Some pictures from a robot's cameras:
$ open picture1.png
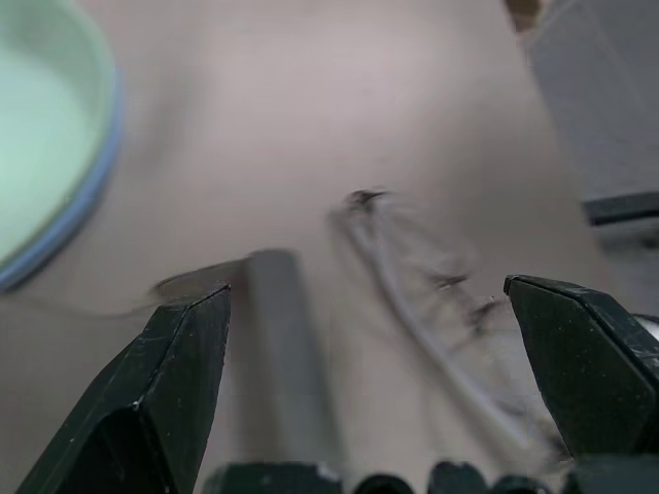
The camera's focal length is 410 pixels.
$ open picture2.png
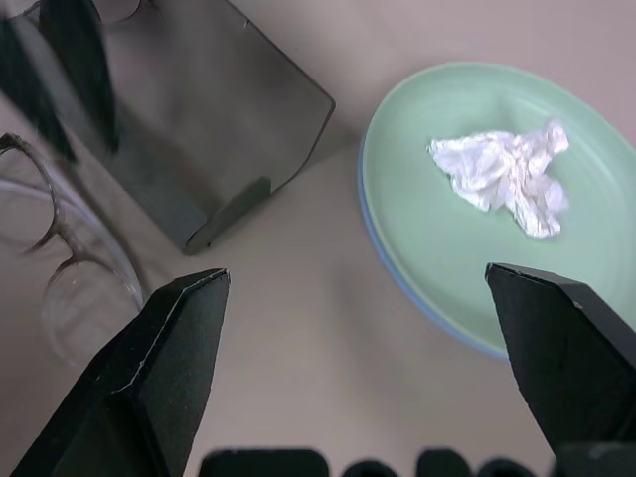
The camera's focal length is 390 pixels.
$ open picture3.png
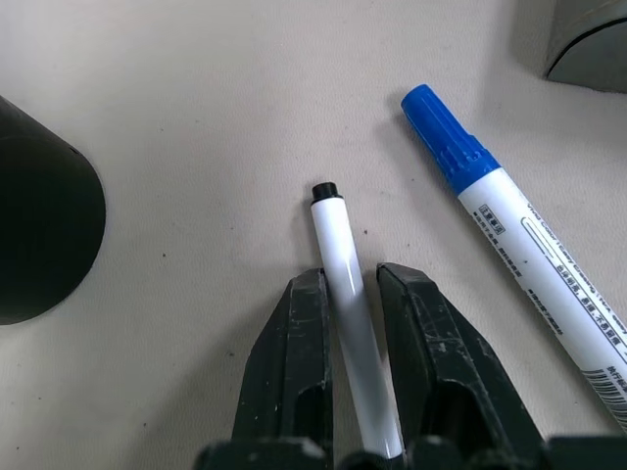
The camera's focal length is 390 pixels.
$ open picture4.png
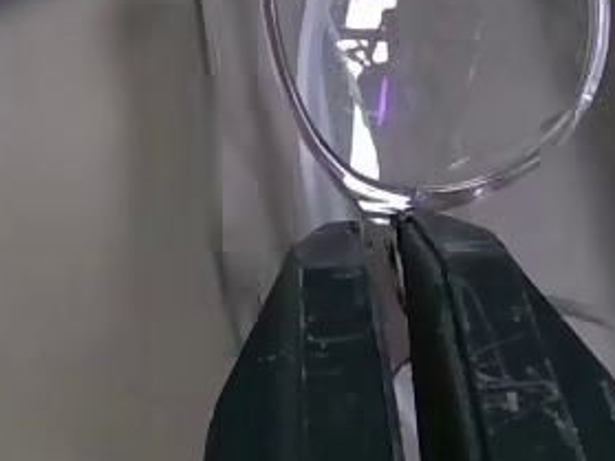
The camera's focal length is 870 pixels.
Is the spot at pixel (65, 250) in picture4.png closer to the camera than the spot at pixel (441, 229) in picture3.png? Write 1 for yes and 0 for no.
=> 0
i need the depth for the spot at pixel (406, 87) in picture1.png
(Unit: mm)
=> 204mm.
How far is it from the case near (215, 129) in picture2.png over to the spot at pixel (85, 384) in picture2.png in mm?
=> 182mm.
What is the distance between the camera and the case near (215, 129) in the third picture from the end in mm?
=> 218mm.
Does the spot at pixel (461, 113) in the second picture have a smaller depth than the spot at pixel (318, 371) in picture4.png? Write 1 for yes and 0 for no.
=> 0
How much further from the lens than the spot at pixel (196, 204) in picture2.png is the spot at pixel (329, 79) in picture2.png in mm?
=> 71mm.
